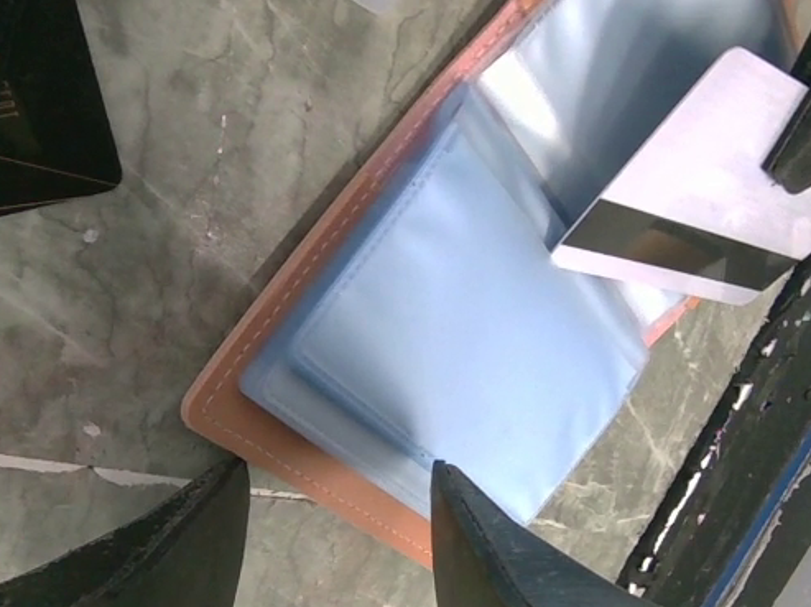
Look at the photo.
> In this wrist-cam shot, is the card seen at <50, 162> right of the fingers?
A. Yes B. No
B.
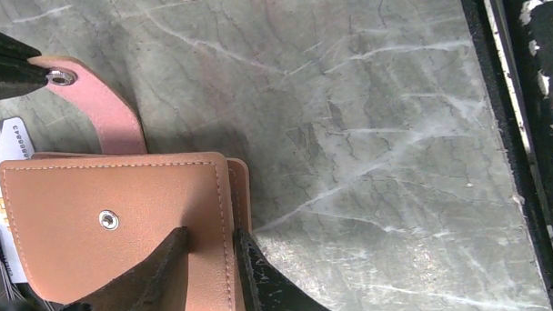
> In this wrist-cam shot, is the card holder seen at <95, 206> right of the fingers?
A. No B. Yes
A.
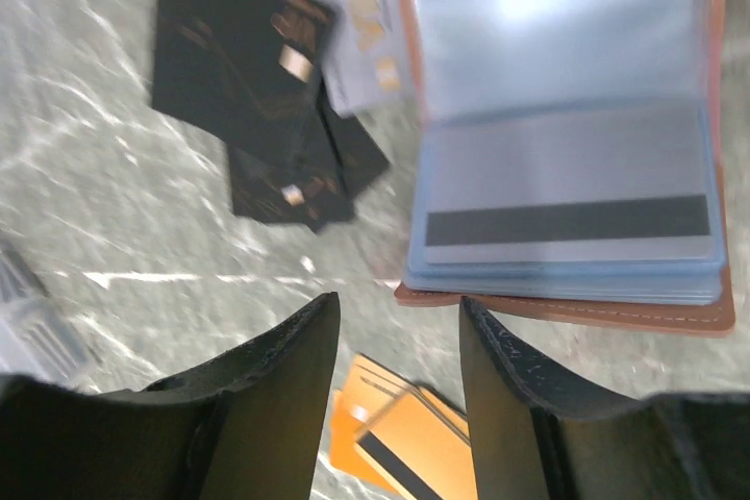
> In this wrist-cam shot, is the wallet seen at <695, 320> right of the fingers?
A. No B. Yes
B.
